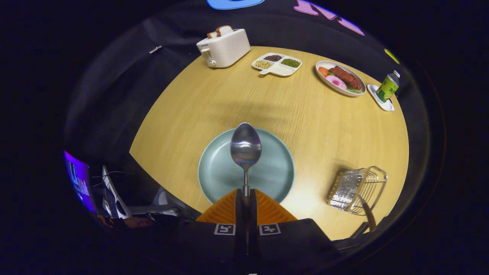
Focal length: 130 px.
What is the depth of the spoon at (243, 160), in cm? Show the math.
True span ≈ 3.1 cm
Edges: (233, 160), (258, 160)
Apparent span = 258 − 233 = 25 px
Depth = focal length × true span / apparent span = 130 × 3.1 / 25 = 16.1 cm
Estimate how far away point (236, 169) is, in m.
0.269
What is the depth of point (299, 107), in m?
0.298
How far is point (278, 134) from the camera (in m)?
0.285
